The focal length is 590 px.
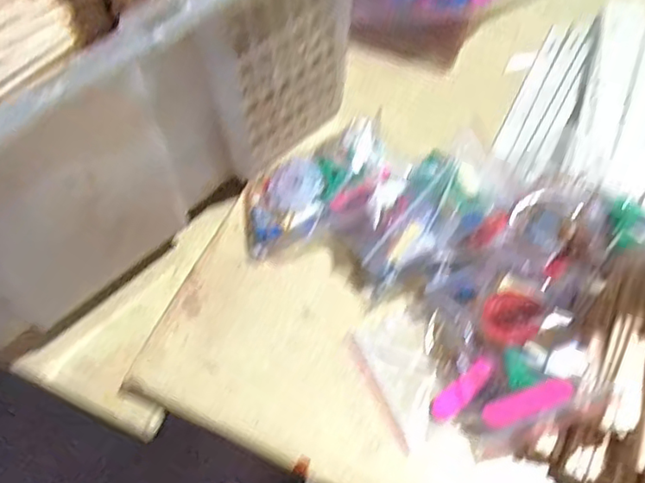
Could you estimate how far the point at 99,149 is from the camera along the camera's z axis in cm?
30.0

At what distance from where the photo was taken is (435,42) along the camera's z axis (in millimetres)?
474

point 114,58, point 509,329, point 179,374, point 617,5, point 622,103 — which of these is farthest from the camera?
point 617,5

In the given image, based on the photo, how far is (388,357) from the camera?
0.37 m

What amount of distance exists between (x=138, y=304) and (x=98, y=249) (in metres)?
0.06

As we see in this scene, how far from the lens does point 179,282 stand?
1.333 feet

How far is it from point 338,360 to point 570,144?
0.711ft

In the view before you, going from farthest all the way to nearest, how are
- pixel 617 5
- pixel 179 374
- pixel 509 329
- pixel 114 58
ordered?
pixel 617 5 > pixel 179 374 > pixel 509 329 > pixel 114 58

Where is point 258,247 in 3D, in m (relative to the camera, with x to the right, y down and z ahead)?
(-0.043, 0.004, 0.399)

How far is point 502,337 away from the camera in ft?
1.09

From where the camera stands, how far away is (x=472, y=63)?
0.48 metres

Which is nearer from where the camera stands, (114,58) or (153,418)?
(114,58)

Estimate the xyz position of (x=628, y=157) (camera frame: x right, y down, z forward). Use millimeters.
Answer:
(205, -56, 392)

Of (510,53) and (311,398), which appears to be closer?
(311,398)

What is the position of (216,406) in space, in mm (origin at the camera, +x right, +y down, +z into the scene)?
(-64, 100, 362)

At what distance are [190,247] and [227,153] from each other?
0.08m

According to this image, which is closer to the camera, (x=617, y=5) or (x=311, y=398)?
(x=311, y=398)

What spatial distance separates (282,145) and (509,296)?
198 mm

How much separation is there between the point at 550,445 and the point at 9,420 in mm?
342

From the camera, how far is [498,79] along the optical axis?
479 mm

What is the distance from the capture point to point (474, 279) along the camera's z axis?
0.35m

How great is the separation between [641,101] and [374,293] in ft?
0.77

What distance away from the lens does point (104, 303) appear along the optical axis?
1.369 ft
